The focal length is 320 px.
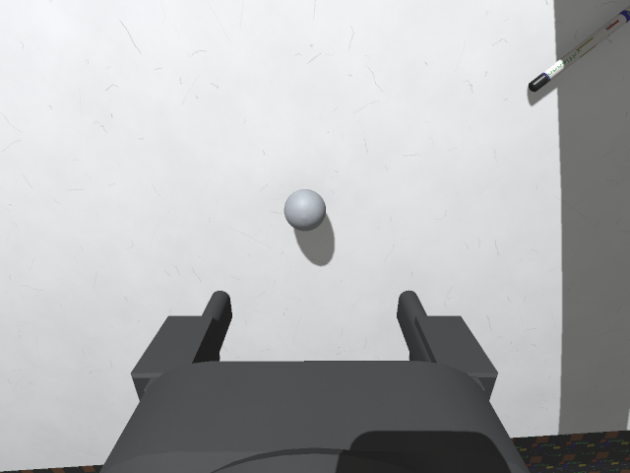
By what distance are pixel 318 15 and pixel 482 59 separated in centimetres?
13.1

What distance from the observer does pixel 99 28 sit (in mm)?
236

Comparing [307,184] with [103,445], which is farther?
[103,445]

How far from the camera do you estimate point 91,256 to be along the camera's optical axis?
1.043ft

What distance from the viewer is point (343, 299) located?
34.0 centimetres

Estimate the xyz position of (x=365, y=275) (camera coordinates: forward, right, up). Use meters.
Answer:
(0.328, 0.052, -0.040)

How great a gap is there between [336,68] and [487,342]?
33.5 cm

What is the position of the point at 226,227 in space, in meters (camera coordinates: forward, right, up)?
(0.305, -0.085, 0.009)

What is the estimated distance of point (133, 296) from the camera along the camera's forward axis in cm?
33.8

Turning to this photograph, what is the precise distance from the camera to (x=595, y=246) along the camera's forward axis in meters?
0.31

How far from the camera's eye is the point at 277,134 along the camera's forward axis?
0.881 feet

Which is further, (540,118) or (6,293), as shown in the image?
(6,293)

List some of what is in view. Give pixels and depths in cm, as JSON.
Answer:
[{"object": "ball", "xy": [304, 210], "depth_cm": 26.0}, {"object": "pen", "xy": [581, 49], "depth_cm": 23.6}]

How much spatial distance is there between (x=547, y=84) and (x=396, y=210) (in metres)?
0.15

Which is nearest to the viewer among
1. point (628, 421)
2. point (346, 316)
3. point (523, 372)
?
point (346, 316)

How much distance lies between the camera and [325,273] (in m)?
0.33

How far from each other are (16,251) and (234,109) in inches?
10.47

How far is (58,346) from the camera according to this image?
0.37 meters
